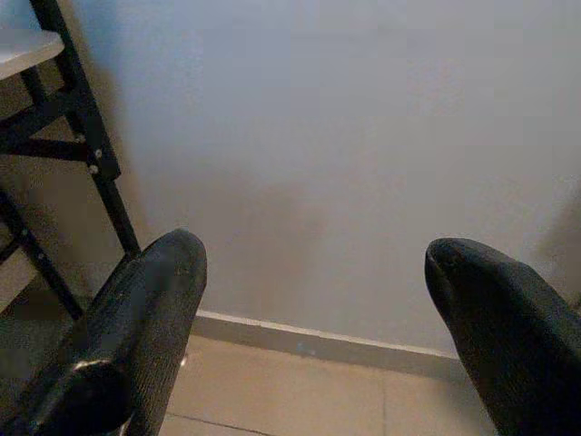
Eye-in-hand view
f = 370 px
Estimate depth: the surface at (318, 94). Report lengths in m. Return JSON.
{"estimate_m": 0.477}
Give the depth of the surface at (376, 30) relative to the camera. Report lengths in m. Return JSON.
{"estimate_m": 0.415}
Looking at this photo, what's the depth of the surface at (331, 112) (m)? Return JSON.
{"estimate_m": 0.489}
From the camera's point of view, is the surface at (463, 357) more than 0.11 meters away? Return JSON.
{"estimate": false}
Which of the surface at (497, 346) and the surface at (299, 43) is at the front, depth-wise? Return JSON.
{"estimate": "surface at (497, 346)"}
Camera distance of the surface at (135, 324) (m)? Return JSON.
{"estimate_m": 0.061}
